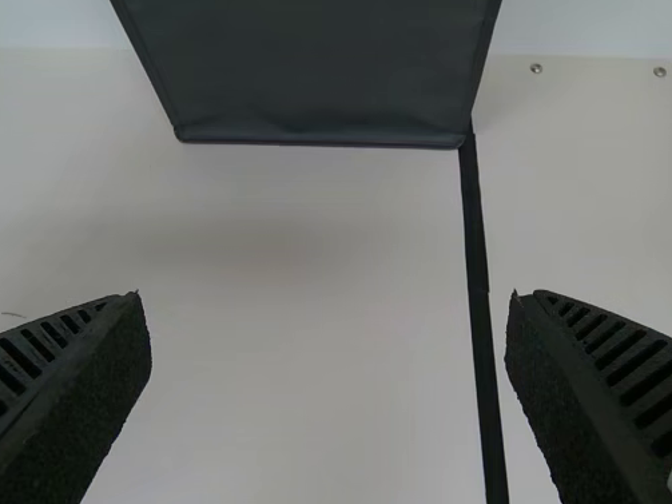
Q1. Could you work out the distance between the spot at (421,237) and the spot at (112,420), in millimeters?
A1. around 416 millimeters

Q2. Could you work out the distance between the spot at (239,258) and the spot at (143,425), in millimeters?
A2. around 162 millimeters

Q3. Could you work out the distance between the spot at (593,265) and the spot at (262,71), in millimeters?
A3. around 349 millimeters

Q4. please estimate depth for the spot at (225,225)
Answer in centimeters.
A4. around 50.3 centimeters

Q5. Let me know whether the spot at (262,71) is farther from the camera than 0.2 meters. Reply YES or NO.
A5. YES

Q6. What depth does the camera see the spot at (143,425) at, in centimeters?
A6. around 42.0 centimeters

